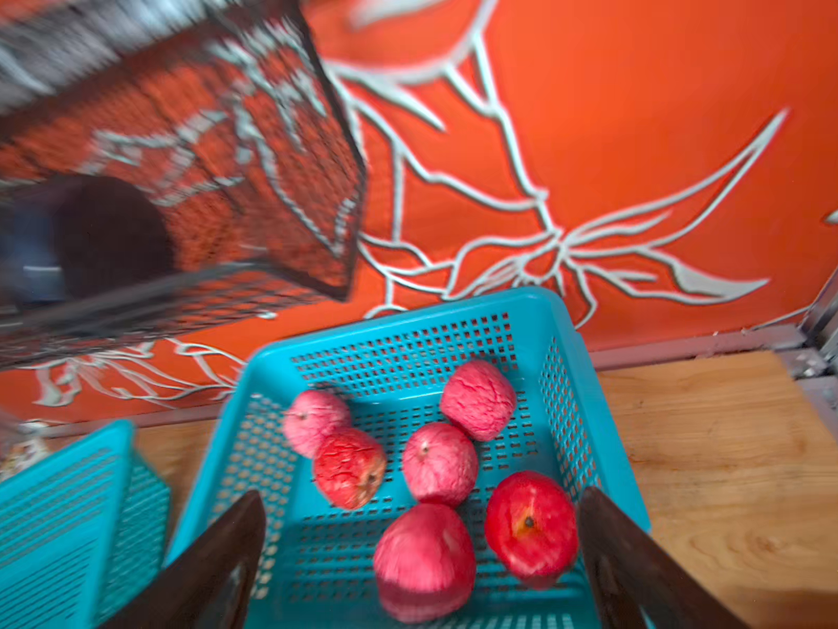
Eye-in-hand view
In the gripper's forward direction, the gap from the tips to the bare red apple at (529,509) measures 11.1 cm.
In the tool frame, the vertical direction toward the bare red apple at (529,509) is down.
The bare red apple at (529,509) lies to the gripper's right.
